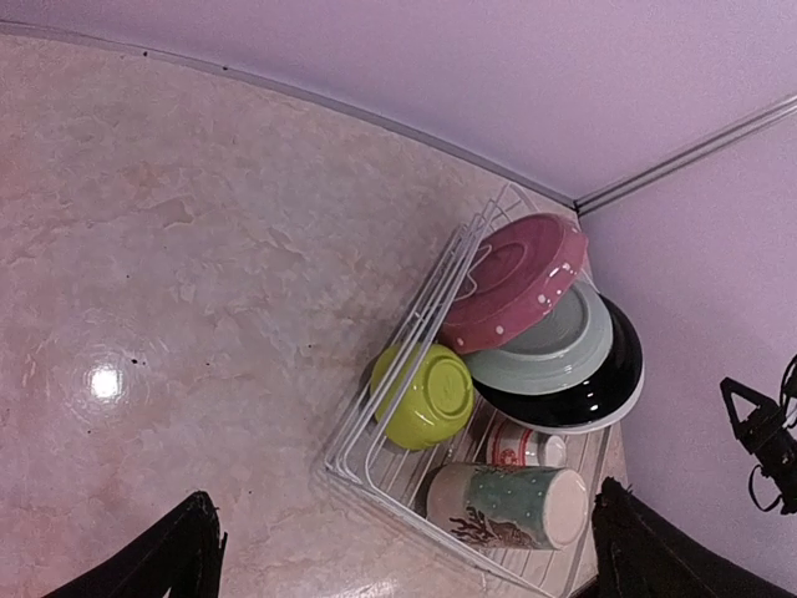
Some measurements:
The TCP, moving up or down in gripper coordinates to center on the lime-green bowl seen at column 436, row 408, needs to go 174 mm down.
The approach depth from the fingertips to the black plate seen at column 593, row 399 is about 271 mm.
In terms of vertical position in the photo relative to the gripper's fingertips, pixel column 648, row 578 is further down.
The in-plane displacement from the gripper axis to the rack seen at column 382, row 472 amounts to 17 mm left and 252 mm down.
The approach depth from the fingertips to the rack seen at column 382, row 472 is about 237 mm.
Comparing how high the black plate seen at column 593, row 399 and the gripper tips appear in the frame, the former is higher.
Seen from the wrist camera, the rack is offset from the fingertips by 17 mm left.
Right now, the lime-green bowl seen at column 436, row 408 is 303 mm from the gripper tips.
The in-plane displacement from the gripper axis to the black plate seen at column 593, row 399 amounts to 203 mm right and 192 mm down.
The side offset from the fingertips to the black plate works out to 203 mm right.
